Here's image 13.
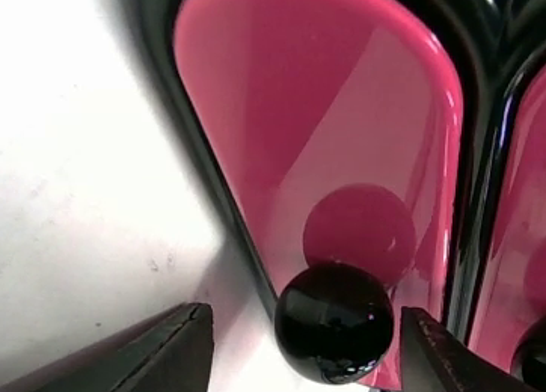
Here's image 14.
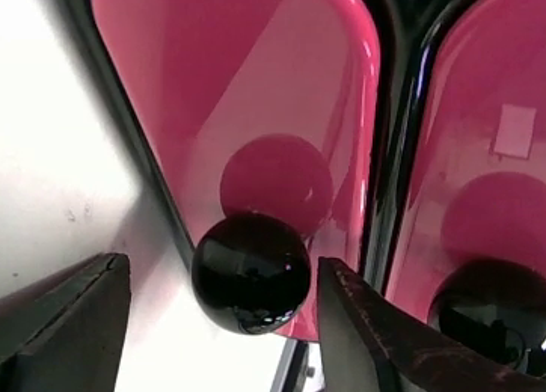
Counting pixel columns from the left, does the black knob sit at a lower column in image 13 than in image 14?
No
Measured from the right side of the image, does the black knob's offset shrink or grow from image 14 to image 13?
Shrink
